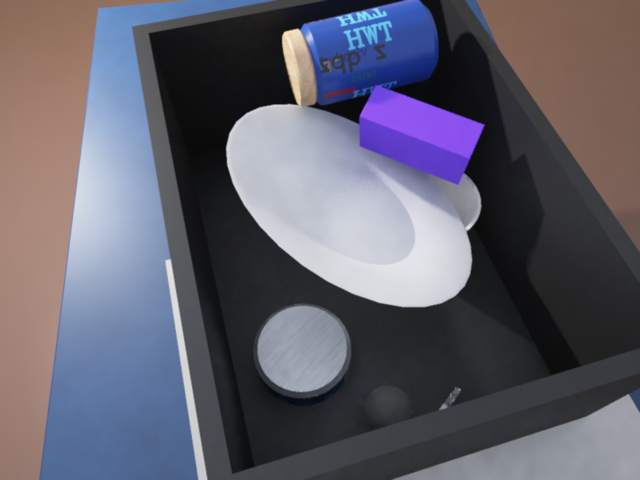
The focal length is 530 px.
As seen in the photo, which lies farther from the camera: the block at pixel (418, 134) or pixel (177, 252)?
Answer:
The block at pixel (418, 134) is further away.
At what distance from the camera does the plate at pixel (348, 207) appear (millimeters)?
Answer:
426 millimetres.
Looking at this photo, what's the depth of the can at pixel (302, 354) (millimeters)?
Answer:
The camera is 453 millimetres from the can at pixel (302, 354).
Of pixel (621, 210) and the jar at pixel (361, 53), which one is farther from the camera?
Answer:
Pixel (621, 210), by depth.
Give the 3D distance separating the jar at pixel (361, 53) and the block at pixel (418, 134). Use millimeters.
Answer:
Looks like 84 millimetres.
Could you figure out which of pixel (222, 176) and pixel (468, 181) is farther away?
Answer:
Pixel (222, 176) is deeper.
